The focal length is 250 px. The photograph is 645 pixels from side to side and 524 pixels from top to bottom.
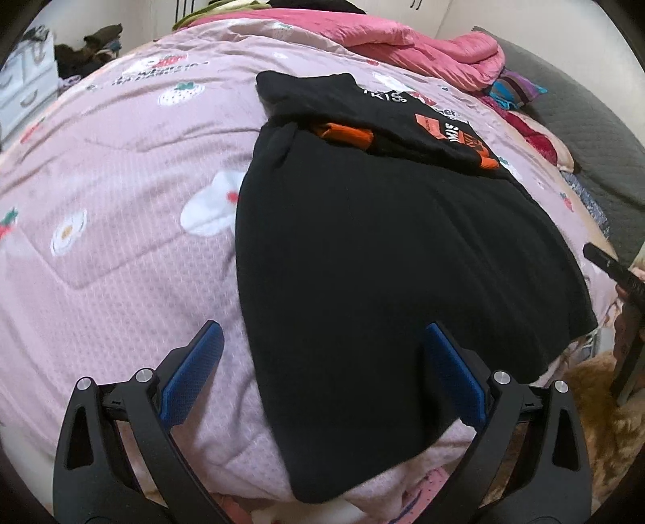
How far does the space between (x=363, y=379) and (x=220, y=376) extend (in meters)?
0.062

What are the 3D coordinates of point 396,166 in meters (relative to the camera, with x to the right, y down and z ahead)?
(0.069, -0.084, 0.215)

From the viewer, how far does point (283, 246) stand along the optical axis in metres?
0.122

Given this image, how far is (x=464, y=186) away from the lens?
235 mm

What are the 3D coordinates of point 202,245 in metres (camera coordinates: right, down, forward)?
(-0.064, -0.006, 0.122)

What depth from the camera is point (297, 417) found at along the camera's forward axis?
0.277 feet

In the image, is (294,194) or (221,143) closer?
(294,194)

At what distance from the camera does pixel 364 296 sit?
4.65 inches

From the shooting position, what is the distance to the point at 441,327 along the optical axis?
10.2cm

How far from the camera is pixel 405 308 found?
0.119 metres

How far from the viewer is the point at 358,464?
0.257ft

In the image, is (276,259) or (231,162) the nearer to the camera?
(276,259)

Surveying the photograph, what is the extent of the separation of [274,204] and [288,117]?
0.396ft

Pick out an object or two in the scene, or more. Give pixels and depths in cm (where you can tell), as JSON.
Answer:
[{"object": "tan rug", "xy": [596, 387]}, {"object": "pink strawberry-print bedspread", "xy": [120, 210], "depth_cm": 11.7}, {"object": "black garment", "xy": [383, 262], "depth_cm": 13.2}]

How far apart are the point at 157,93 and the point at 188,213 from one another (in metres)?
0.261

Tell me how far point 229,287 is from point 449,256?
13.5 cm

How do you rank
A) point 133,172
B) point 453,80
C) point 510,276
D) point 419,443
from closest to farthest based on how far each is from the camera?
1. point 419,443
2. point 133,172
3. point 510,276
4. point 453,80

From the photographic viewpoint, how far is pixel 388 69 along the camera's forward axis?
0.586 metres
